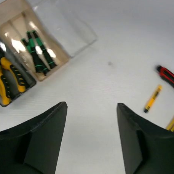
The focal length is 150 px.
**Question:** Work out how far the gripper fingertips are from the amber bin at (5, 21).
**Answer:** About 31.3 cm straight-line.

